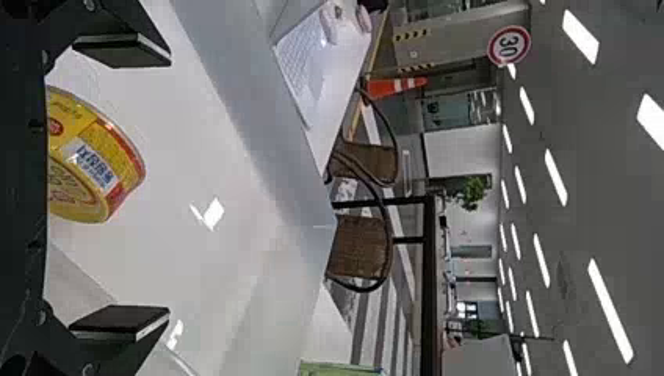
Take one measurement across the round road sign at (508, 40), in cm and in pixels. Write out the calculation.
Physical span ≈ 43.5 cm
Edge pixels: (508, 27), (508, 63)
Span in the image = 63 - 27 = 36 px
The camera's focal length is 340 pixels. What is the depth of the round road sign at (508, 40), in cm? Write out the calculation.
Depth = focal length · physical span / span in the image = 340 · 43.5 / 36 = 410.8 cm
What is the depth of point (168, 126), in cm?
32.0
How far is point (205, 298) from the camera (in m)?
0.346
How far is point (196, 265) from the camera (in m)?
0.337
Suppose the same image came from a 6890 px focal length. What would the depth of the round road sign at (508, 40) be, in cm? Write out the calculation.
Depth = focal length · physical span / span in the image = 6890 · 43.5 / 36 = 8325.4 cm
